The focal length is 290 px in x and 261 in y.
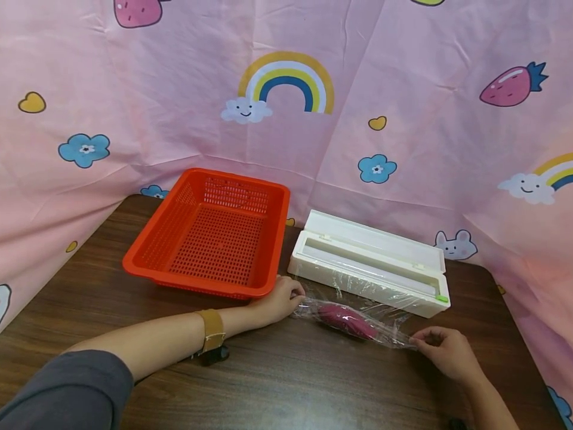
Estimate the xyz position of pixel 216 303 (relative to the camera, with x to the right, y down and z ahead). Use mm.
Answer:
(-142, 201, 582)

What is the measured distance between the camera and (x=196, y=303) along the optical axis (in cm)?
58.2

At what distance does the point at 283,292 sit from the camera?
0.526 metres

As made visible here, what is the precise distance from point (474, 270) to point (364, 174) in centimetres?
46.7

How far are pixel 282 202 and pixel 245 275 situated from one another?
206mm

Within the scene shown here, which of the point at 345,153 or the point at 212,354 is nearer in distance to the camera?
the point at 212,354

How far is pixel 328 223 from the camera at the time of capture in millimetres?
687

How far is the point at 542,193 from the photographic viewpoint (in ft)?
1.892

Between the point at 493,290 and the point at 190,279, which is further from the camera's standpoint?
the point at 493,290

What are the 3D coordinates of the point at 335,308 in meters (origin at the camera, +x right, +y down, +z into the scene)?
(0.096, 0.207, 0.570)

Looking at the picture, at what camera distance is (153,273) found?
485 millimetres

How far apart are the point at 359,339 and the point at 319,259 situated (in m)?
0.189

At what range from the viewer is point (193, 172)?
2.345 feet

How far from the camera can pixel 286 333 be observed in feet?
1.825

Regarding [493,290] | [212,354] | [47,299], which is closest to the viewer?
[212,354]

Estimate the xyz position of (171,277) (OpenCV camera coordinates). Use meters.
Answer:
(-0.196, 0.118, 0.485)

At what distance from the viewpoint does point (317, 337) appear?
0.566 m

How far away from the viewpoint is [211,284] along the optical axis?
1.623 feet

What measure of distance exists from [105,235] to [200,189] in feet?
0.809

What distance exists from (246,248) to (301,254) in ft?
0.494

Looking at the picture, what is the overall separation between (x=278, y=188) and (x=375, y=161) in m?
0.244

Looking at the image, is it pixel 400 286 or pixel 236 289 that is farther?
pixel 400 286

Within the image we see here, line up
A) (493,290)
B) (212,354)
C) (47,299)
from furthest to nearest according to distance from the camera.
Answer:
1. (493,290)
2. (47,299)
3. (212,354)
